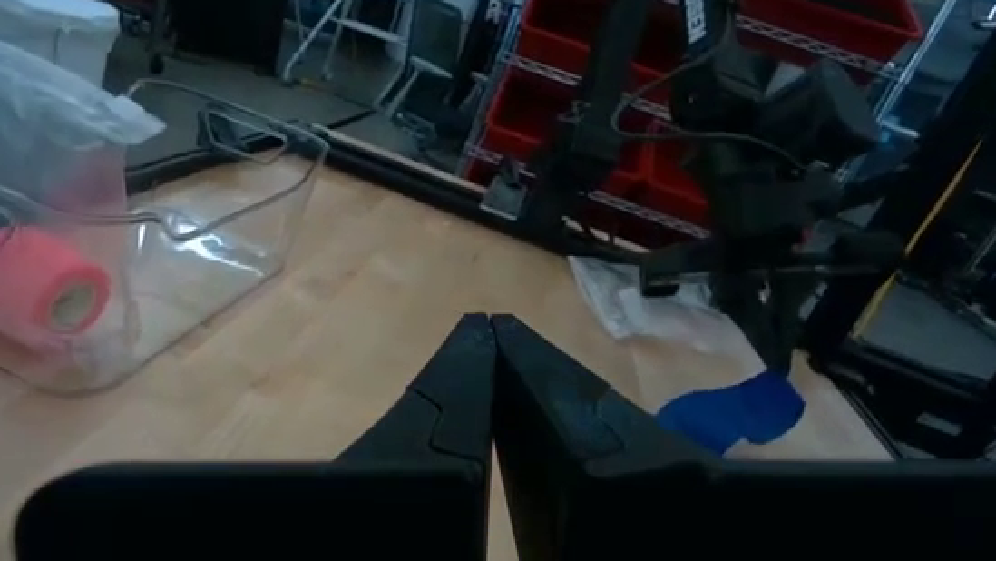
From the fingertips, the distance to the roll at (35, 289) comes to 11.0 inches.
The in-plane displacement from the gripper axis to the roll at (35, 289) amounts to 8.3 inches to the left and 2.7 inches down.
